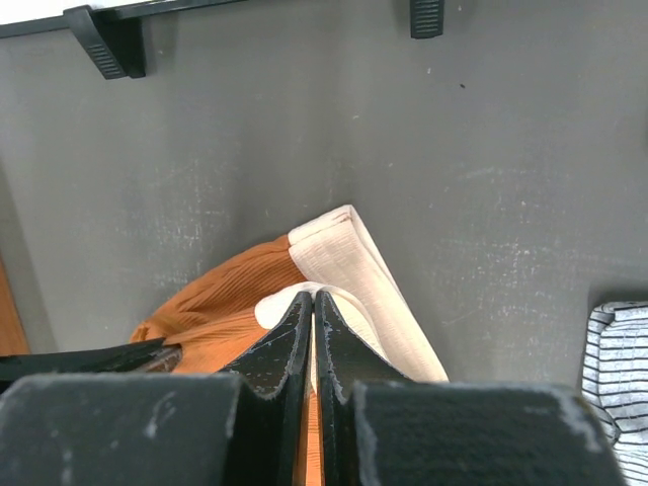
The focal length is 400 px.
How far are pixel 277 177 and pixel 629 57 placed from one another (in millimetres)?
164

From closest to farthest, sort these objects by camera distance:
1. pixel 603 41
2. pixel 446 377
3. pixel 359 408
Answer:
pixel 359 408 → pixel 603 41 → pixel 446 377

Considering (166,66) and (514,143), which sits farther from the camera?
(166,66)

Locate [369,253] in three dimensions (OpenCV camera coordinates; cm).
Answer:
(2.3, 0.4, 19.9)

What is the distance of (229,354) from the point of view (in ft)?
0.671

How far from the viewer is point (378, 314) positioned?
204mm

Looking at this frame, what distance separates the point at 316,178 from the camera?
0.667 ft

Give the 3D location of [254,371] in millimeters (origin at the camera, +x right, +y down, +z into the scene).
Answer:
(-14, 24, 77)

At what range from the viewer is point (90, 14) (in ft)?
0.551

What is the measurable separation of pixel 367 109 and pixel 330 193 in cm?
4.5

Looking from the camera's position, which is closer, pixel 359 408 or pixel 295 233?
pixel 359 408

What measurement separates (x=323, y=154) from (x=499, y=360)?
14.2 cm

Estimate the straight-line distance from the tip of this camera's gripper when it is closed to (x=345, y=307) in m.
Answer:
0.045

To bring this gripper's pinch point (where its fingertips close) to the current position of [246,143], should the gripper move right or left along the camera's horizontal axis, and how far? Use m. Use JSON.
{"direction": "left", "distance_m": 0.036}

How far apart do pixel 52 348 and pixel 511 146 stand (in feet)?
1.008

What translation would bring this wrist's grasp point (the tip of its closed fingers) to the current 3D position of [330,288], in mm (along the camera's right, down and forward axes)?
(7, 1, 50)

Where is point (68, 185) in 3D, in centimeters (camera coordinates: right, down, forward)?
(-15.1, -3.6, 23.2)

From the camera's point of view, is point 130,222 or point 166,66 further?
point 130,222

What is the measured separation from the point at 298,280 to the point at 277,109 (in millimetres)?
88

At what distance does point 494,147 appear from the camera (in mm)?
183

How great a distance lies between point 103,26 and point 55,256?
0.146 metres

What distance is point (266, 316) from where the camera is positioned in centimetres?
18.3

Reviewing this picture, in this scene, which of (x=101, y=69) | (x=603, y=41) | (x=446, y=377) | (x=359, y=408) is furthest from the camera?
(x=446, y=377)

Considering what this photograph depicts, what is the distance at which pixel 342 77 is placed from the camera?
18.8cm

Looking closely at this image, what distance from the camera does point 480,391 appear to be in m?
0.034

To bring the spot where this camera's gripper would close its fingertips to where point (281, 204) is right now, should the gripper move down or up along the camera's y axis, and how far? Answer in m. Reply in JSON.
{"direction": "up", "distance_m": 0.043}

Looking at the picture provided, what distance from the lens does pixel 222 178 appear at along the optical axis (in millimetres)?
213
